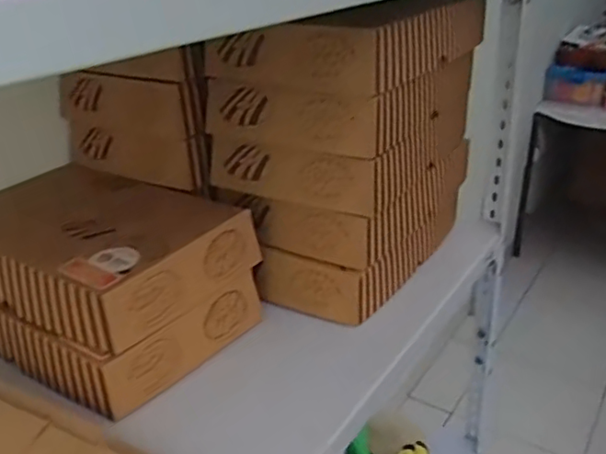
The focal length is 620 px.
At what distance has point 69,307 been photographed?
1.652 feet

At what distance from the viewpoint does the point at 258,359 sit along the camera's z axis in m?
0.593

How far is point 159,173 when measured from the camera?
0.667 m

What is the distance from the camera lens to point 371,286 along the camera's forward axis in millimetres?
624

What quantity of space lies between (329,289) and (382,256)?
0.067m

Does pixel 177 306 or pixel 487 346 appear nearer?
pixel 177 306

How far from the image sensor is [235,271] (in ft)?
1.966

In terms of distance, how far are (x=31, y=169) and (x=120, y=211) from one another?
7.27 inches

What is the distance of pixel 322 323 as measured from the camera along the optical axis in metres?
0.603

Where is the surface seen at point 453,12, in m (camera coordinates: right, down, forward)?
(0.172, -0.245, 0.706)

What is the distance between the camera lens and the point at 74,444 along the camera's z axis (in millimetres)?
459

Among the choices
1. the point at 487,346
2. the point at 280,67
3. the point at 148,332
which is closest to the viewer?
the point at 148,332

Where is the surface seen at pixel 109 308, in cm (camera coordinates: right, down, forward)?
(-15.1, 6.4, 47.8)

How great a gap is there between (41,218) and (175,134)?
6.10 inches

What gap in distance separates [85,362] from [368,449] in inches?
21.78

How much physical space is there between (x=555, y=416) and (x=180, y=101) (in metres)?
1.587

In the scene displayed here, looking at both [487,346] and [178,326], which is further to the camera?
[487,346]

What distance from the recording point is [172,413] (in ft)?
1.902

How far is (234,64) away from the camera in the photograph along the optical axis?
592mm

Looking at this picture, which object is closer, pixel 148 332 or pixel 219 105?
pixel 148 332

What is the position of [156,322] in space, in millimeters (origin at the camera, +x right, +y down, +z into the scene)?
(-125, 81, 522)

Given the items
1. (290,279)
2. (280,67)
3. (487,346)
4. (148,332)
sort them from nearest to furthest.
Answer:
(148,332), (280,67), (290,279), (487,346)

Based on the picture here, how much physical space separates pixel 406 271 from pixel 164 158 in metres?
0.293
